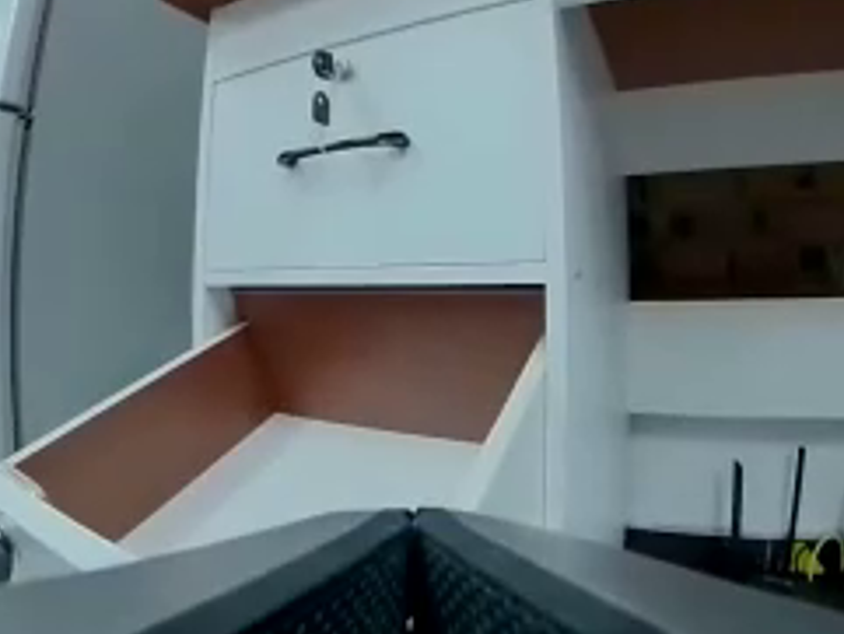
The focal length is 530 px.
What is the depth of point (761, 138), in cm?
60.8
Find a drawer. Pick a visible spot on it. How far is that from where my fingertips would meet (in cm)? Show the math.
Where the fingertips would meet: at (384, 496), depth ≈ 10.7 cm
Drawer: at (457, 89), depth ≈ 34.8 cm
Forward = object depth − fingertip depth = 34.8 − 10.7 = 24.1 cm
Right of the fingertips ≈ 3.4 cm
Down from the fingertips ≈ -16.0 cm
Straight-line distance = √(forward² + right² + down²) = √(24.1² + 3.4² + (-16.0)²) = 29.1 cm
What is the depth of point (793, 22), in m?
0.464
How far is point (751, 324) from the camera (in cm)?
59.5
